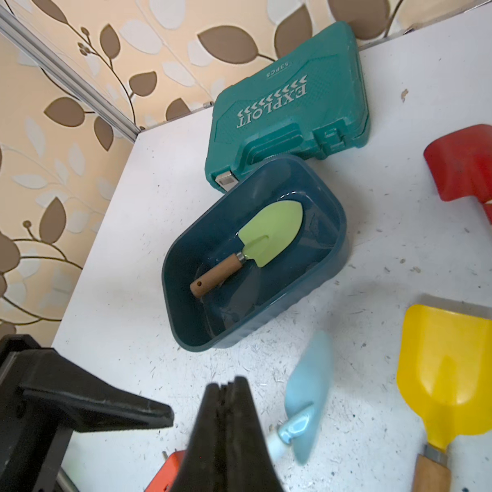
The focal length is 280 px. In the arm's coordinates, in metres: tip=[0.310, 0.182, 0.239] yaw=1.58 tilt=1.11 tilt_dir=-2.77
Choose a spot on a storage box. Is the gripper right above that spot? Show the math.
Storage box: pixel (295, 110)
Spot straight below the gripper: (365, 407)
Error right in the image ~ 0.002 m
Error up in the image ~ 0.328 m
Image right, in the arm's axes = (cos(yaw), sin(yaw)) = (cos(1.58), sin(1.58)) = (-0.009, 1.000)
Image up, in the arm's axes = (-sin(yaw), cos(yaw)) = (-1.000, -0.009)
Move = error right * image right + error up * image up = 0.002 * (-0.009, 1.000) + 0.328 * (-1.000, -0.009) = (-0.328, -0.001) m
New position = tip + move = (0.310, 0.182) + (-0.328, -0.001) = (-0.018, 0.181) m
Length of the move = sqrt((-0.328)**2 + (-0.001)**2) = 0.328 m
Lined up (within 0.02 m)? 0.328 >= 0.02, so no
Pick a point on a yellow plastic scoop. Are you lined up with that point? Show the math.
Yellow plastic scoop: pixel (454, 347)
Spot straight below the gripper: (365, 407)
Error right in the image ~ 0.079 m
Error up in the image ~ 0.039 m
Image right, in the arm's axes = (cos(yaw), sin(yaw)) = (cos(1.58), sin(1.58)) = (-0.009, 1.000)
Image up, in the arm's axes = (-sin(yaw), cos(yaw)) = (-1.000, -0.009)
Move = error right * image right + error up * image up = 0.079 * (-0.009, 1.000) + 0.039 * (-1.000, -0.009) = (-0.040, 0.079) m
New position = tip + move = (0.310, 0.182) + (-0.040, 0.079) = (0.270, 0.261) m
Length of the move = sqrt((-0.040)**2 + 0.079**2) = 0.089 m
Lined up (within 0.02 m)? 0.089 >= 0.02, so no
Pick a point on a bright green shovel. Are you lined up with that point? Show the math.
Bright green shovel: pixel (268, 233)
Spot straight below the gripper: (365, 407)
Error right in the image ~ -0.074 m
Error up in the image ~ 0.196 m
Image right, in the arm's axes = (cos(yaw), sin(yaw)) = (cos(1.58), sin(1.58)) = (-0.009, 1.000)
Image up, in the arm's axes = (-sin(yaw), cos(yaw)) = (-1.000, -0.009)
Move = error right * image right + error up * image up = -0.074 * (-0.009, 1.000) + 0.196 * (-1.000, -0.009) = (-0.195, -0.076) m
New position = tip + move = (0.310, 0.182) + (-0.195, -0.076) = (0.115, 0.106) m
Length of the move = sqrt((-0.195)**2 + (-0.076)**2) = 0.209 m
Lined up (within 0.02 m)? 0.209 >= 0.02, so no
